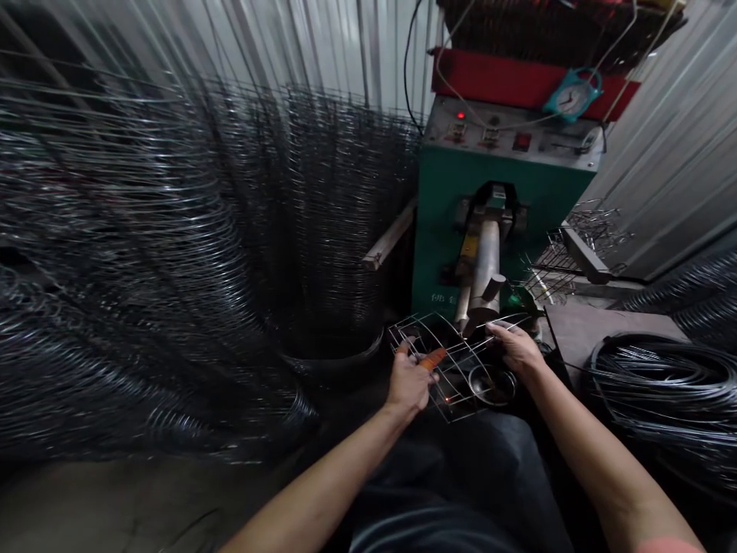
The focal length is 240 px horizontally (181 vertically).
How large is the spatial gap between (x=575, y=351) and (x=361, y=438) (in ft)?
1.937

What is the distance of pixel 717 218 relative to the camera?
0.715 m

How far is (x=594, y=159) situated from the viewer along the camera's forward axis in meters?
0.361

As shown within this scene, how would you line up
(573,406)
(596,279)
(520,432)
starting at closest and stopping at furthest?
(573,406)
(596,279)
(520,432)

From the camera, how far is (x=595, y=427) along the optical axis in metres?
0.219

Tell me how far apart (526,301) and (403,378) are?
28.87 inches

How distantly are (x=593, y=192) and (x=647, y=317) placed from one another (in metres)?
0.719

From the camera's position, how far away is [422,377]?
0.326m

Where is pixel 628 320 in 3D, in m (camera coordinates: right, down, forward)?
(0.828, 0.191, 0.571)

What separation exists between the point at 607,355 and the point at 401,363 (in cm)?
52.5

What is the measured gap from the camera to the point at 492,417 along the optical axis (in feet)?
1.328

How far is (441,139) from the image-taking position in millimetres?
452

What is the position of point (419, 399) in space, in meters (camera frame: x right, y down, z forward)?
(0.066, 0.219, 0.317)

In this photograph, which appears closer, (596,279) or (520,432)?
(596,279)

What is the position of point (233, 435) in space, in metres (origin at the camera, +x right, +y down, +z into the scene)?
(-0.373, 0.626, 0.872)

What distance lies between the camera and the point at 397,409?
1.007 feet

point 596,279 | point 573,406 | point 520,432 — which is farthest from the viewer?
point 520,432

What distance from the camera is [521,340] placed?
33.1cm

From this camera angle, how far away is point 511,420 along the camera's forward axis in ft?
1.295

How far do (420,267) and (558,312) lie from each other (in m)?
0.500

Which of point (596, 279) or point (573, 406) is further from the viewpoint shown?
point (596, 279)

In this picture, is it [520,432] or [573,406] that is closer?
[573,406]

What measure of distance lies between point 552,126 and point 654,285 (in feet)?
4.073
